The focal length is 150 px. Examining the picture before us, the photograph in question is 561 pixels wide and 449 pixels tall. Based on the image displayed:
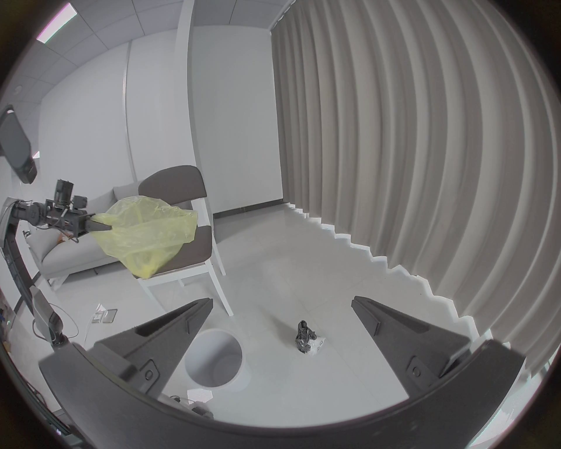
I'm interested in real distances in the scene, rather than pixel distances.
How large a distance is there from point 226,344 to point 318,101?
1940 millimetres

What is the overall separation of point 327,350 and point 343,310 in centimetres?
25.5

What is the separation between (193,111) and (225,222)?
5.016ft

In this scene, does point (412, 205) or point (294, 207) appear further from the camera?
point (294, 207)

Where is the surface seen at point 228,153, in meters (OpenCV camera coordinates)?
(-0.690, -0.975, 1.893)

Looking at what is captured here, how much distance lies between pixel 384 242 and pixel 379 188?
1.310 ft

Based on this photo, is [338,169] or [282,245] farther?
[282,245]

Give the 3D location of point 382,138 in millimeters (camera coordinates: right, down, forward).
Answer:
(708, -592, 831)

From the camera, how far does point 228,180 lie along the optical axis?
202.1cm

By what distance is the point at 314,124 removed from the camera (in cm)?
135.0

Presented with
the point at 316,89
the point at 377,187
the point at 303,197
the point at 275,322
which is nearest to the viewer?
the point at 275,322

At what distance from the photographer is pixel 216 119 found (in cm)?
166.1

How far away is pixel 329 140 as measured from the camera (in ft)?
4.149

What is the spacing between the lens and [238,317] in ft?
2.495

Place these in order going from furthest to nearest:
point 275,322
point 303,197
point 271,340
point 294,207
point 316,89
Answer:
point 294,207 → point 303,197 → point 316,89 → point 275,322 → point 271,340

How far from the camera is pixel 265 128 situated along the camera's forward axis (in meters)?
1.950

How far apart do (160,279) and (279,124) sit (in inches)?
89.42

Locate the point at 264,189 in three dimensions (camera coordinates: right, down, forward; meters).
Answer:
(-0.229, -0.545, 2.277)

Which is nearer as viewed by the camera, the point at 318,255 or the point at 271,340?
the point at 271,340

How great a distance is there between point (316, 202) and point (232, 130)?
4.799ft

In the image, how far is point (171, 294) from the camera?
35.51 inches

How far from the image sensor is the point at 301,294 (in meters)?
0.889

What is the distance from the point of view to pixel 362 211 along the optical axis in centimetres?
112.5
